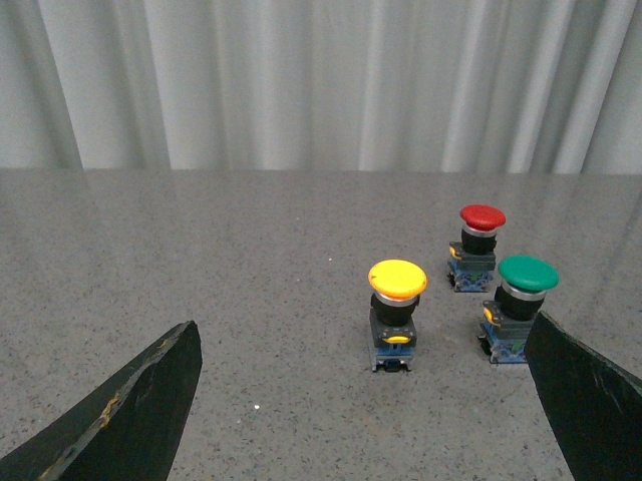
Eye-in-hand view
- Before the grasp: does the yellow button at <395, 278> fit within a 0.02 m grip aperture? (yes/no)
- No
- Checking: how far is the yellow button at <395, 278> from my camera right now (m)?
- 0.264 m
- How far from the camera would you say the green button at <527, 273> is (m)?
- 0.270 m
